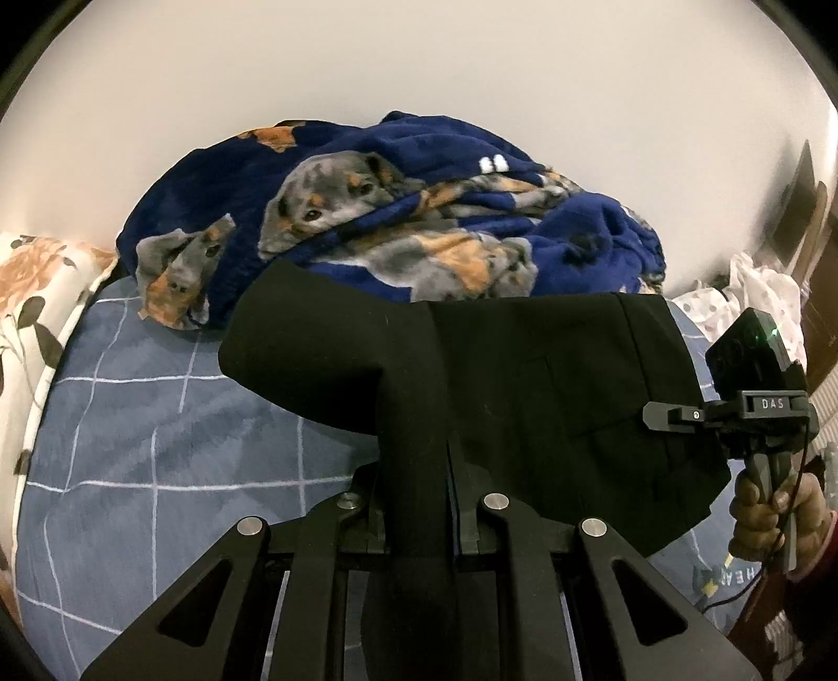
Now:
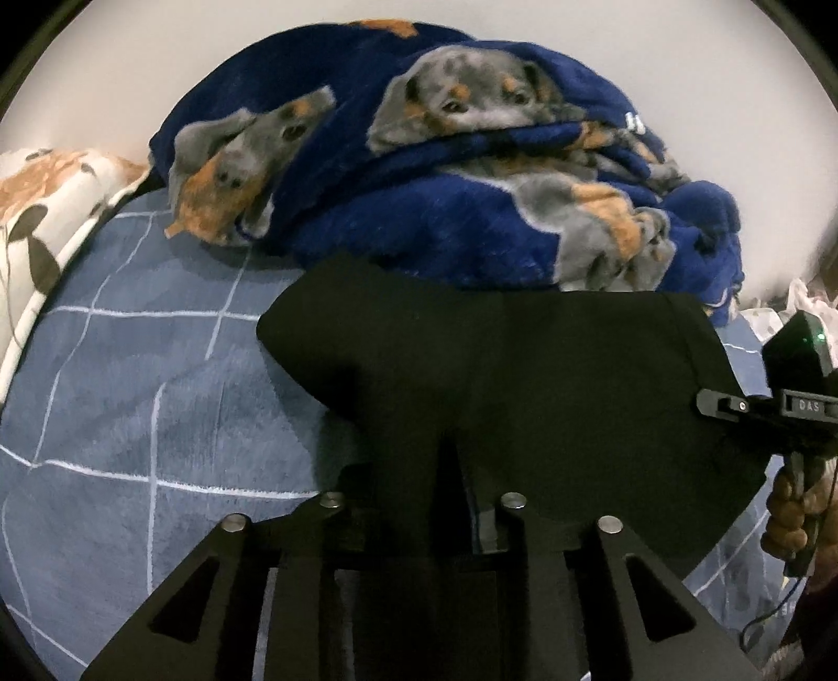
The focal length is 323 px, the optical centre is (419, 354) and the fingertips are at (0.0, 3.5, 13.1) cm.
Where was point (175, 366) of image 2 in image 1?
[161, 414]
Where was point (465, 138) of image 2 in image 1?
[323, 236]
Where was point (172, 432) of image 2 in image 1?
[163, 456]
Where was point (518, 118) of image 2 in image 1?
[361, 209]
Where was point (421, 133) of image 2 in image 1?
[291, 241]
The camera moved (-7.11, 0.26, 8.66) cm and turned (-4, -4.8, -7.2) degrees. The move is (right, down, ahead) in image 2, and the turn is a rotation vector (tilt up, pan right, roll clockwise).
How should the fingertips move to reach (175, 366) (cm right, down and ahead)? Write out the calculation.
Match in image 1: (161, 414)
Lens distortion: too large to triangulate
Estimated depth ~ 14.3 cm
Right of the camera ~ -13.8 cm
Down from the camera ~ 0.7 cm
Offset = (right, down, depth) - fingertips = (-13.8, 0.7, 14.3) - (0.0, 3.5, 13.1) = (-13.8, -2.8, 1.2) cm
Would closing now pinch that exact spot? no
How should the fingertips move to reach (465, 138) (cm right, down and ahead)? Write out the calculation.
Match in image 1: (323, 236)
Lens distortion: too large to triangulate
Estimated depth ~ 15.4 cm
Right of the camera ~ 2.6 cm
Down from the camera ~ -12.5 cm
Offset = (right, down, depth) - fingertips = (2.6, -12.5, 15.4) - (0.0, 3.5, 13.1) = (2.6, -16.0, 2.3) cm
Would closing now pinch that exact spot? no
